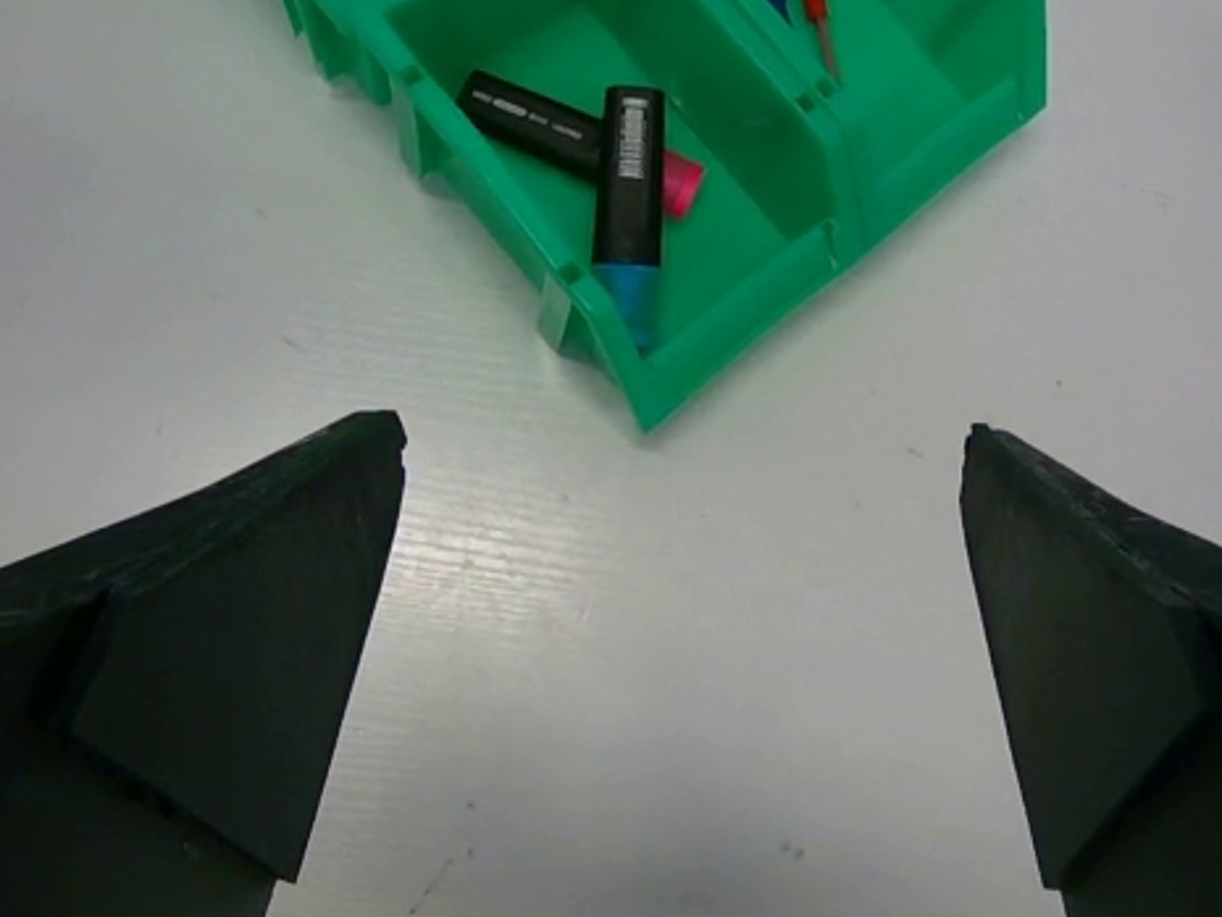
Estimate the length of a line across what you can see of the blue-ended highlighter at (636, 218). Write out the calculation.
Real span ≈ 2.6 cm
Edge pixels: (598, 216), (663, 220)
Span in the image = √((663 − 598)² + (220 − 216)²) = 65 px
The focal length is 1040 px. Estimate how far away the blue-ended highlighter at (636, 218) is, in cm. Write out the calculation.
Depth = focal length × real span ÷ span in the image = 1040 × 2.6 ÷ 65 = 41.6 cm
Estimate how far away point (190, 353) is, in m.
0.391
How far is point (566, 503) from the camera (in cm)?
40.1
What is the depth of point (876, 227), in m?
0.425
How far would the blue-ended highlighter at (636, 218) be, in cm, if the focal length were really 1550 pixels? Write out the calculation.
Depth = focal length × real span ÷ span in the image = 1550 × 2.6 ÷ 65 = 62.0 cm
